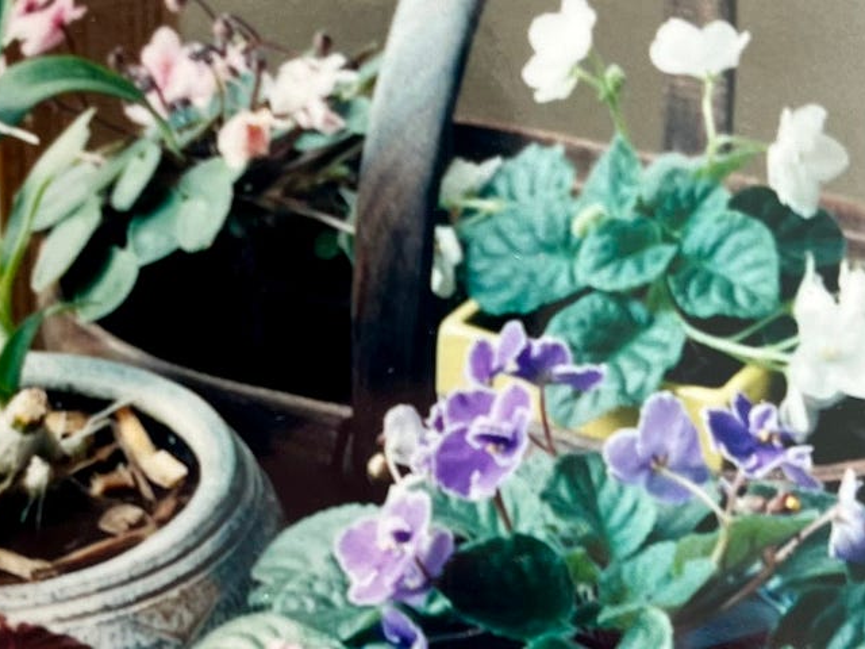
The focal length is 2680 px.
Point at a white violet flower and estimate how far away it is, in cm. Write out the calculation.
Position in the image: (839, 341)
Opposite edges: (810, 265), (848, 395)
Size in the image = √((848 - 810)² + (395 - 265)²) = 135 px
Actual size ≈ 4.0 cm
Depth = focal length · actual size / size in the image = 2680 · 4.0 / 135 = 79.4 cm
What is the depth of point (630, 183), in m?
0.837
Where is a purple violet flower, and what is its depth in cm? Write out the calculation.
Position in the image: (529, 360)
Opposite edges: (468, 352), (606, 373)
Size in the image = √((606 - 468)² + (373 - 352)²) = 140 px
Actual size ≈ 3.9 cm
Depth = focal length · actual size / size in the image = 2680 · 3.9 / 140 = 74.7 cm
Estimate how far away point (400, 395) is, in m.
0.749
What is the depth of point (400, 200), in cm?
72.9
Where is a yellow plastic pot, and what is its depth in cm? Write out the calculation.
Position in the image: (608, 422)
Opposite edges: (435, 349), (772, 396)
Size in the image = √((772 - 435)² + (396 - 349)²) = 340 px
Actual size ≈ 10.8 cm
Depth = focal length · actual size / size in the image = 2680 · 10.8 / 340 = 85.1 cm
